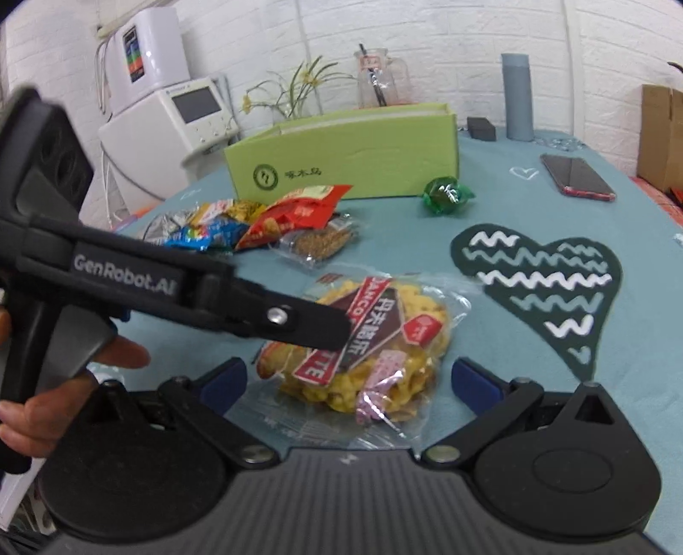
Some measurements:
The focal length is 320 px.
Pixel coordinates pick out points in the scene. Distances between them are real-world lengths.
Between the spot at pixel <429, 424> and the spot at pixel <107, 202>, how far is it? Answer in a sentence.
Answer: In the real scene, the spot at pixel <107, 202> and the spot at pixel <429, 424> are separated by 127.9 cm, point to point.
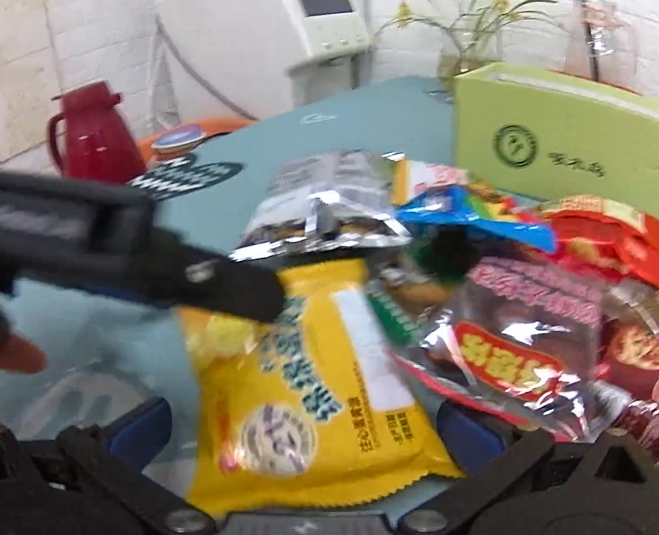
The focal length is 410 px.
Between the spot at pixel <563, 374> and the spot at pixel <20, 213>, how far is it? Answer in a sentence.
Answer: In the real scene, the spot at pixel <20, 213> and the spot at pixel <563, 374> are separated by 16.2 cm, point to point.
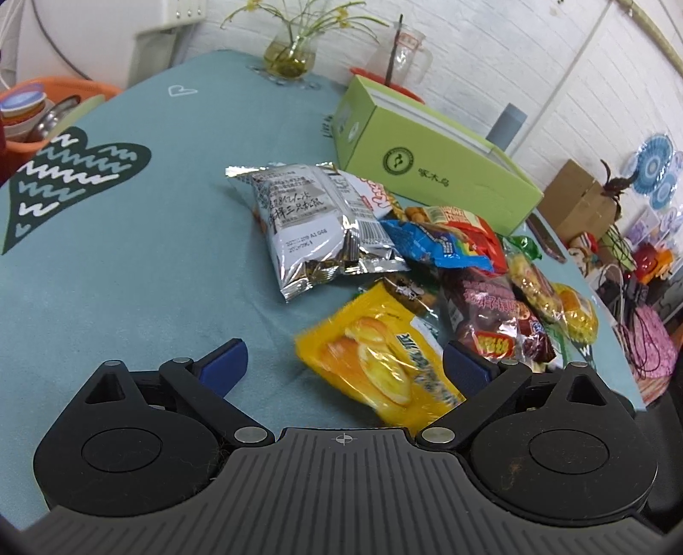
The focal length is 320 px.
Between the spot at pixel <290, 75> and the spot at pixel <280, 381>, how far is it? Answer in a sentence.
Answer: In the real scene, the spot at pixel <280, 381> and the spot at pixel <290, 75> are separated by 60.6 cm, point to point.
